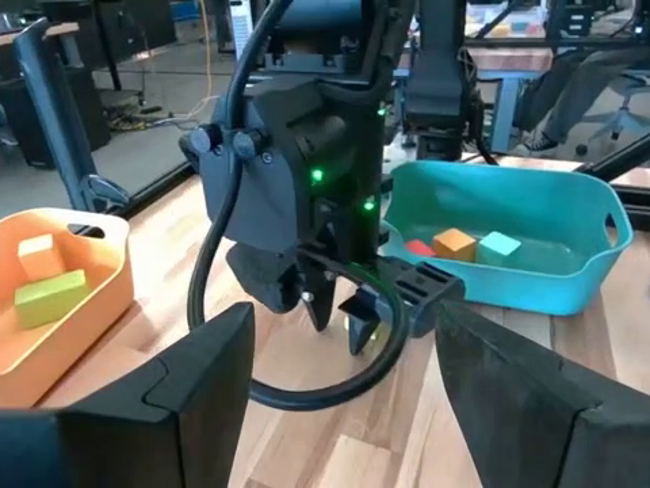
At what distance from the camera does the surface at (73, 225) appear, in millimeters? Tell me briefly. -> In this image, the depth of the surface at (73, 225) is roughly 433 millimeters.
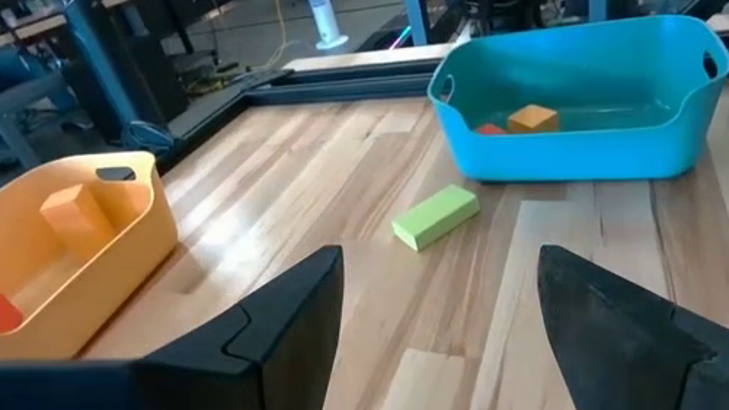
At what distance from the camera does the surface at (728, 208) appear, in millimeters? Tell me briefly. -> In this image, the depth of the surface at (728, 208) is roughly 286 millimeters.
